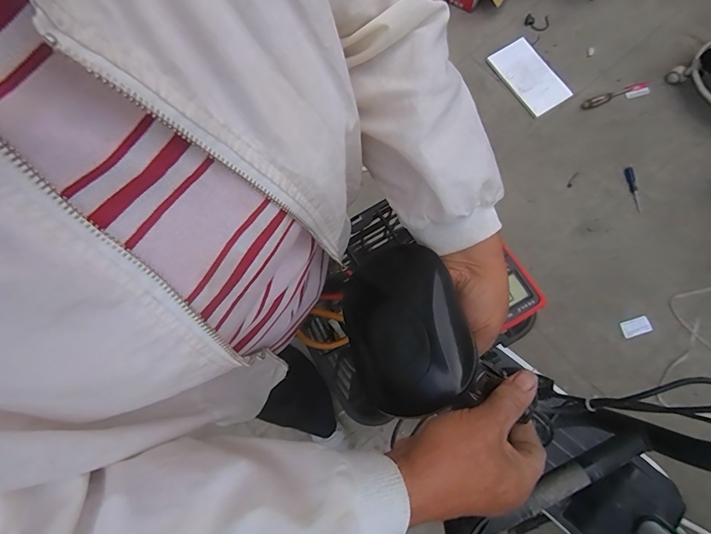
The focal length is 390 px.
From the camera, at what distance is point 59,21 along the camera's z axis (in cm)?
12.4

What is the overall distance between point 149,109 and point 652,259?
162.6 cm

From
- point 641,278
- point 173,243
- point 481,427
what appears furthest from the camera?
point 641,278

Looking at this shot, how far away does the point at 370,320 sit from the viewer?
0.35 meters

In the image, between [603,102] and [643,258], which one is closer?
[643,258]

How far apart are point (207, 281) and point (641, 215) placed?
1.65 meters

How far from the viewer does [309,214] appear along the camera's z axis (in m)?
0.24

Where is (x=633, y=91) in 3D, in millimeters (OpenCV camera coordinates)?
(1084, -686, 1529)

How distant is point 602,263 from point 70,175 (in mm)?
1546

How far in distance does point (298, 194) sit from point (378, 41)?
136 mm

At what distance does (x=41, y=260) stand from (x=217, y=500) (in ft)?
0.47

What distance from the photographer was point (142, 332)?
175 millimetres

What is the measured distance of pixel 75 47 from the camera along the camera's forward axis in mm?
127

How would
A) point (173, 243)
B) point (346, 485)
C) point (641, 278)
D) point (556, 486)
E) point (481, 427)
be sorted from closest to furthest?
point (173, 243), point (346, 485), point (481, 427), point (556, 486), point (641, 278)

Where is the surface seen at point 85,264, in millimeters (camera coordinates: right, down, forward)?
(-105, -1, 153)

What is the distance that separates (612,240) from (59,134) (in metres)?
1.58

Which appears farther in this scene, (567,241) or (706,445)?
(567,241)

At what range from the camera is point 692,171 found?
144.5cm

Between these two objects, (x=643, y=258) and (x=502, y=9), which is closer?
(x=643, y=258)

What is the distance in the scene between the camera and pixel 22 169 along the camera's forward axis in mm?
136

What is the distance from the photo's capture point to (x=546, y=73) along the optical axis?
1.52m

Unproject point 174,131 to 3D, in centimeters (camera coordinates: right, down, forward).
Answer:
(-7.4, -5.6, 16.1)

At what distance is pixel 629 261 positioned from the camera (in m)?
1.35
